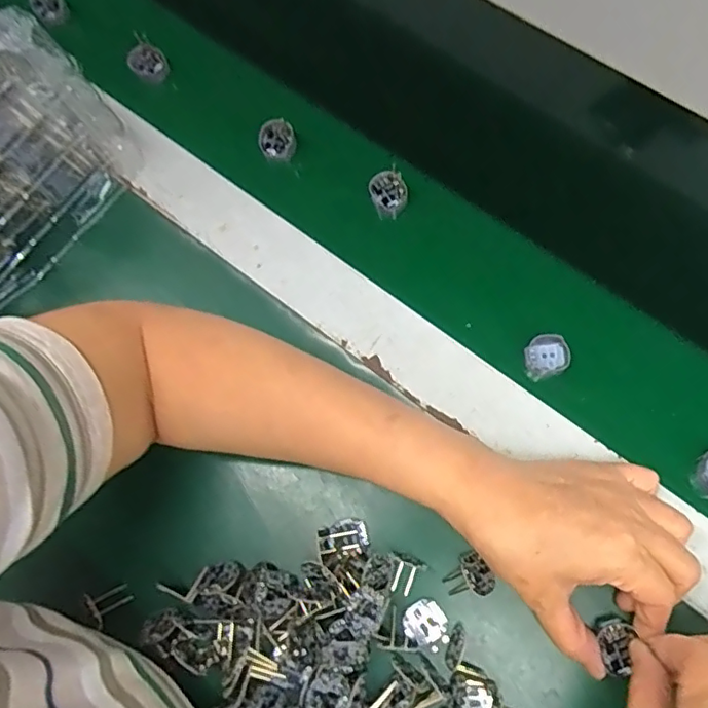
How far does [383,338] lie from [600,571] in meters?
0.19

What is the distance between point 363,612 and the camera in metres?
0.31

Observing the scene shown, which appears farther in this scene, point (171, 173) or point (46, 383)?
point (171, 173)

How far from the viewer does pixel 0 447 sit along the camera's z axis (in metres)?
0.25

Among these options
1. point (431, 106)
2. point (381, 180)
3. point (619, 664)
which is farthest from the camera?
point (431, 106)

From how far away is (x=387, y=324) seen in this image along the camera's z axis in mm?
390

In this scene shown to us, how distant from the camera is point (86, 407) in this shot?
294 mm

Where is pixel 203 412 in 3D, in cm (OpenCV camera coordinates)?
(-8.0, 3.2, 32.4)

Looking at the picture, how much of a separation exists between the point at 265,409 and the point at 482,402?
0.14m

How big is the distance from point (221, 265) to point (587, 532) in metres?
0.29

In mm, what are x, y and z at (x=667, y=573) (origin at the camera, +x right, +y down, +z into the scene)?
(164, 115, 285)

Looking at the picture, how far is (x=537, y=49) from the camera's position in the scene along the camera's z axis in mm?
947

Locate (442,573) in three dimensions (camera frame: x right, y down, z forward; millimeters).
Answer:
(53, 131, 338)

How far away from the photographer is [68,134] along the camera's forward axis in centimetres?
41.6

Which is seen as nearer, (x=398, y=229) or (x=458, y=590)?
(x=458, y=590)

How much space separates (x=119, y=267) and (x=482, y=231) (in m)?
0.27

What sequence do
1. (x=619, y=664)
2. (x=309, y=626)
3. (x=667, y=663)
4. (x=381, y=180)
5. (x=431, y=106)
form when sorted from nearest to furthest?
1. (x=667, y=663)
2. (x=619, y=664)
3. (x=309, y=626)
4. (x=381, y=180)
5. (x=431, y=106)

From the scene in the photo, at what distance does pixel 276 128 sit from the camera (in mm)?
447

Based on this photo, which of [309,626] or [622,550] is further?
[309,626]

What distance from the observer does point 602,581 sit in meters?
0.28

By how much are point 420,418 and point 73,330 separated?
191mm

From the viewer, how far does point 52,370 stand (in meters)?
0.29

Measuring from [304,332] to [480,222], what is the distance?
0.15m
